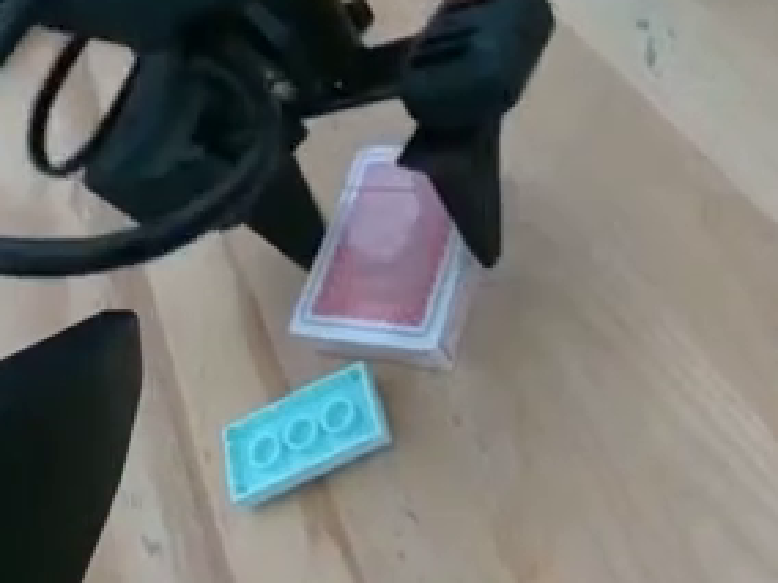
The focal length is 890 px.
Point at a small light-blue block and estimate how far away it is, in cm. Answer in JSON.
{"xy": [302, 436], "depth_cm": 33.7}
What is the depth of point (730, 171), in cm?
32.7
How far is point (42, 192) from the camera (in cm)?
52.5
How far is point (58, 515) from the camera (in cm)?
8.5
